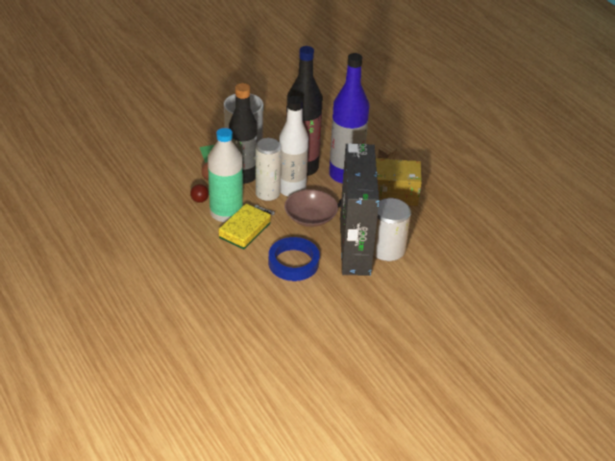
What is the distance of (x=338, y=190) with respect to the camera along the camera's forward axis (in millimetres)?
2176

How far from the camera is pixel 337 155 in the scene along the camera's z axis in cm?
215.1

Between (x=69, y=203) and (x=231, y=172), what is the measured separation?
1.220ft

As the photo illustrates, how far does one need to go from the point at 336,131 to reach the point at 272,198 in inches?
7.79

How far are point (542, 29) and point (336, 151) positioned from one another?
2.926 ft

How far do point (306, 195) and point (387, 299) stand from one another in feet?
1.060

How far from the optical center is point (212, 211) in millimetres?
2084

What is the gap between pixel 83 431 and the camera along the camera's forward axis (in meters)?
1.682

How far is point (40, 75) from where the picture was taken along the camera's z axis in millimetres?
2464

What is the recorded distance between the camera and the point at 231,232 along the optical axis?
2.024 metres

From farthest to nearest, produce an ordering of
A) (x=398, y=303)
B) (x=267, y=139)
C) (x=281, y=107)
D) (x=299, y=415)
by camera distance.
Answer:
(x=281, y=107)
(x=267, y=139)
(x=398, y=303)
(x=299, y=415)

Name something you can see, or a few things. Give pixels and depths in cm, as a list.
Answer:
- box (358,209): 186.7 cm

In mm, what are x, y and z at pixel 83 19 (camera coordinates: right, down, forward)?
(-598, -562, 2667)

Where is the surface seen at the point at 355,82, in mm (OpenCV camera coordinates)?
(97, -303, 2043)

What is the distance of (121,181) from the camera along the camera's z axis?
7.125 feet

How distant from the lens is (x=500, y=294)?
1.959 metres

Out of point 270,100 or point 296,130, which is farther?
point 270,100

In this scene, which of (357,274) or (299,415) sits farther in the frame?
(357,274)
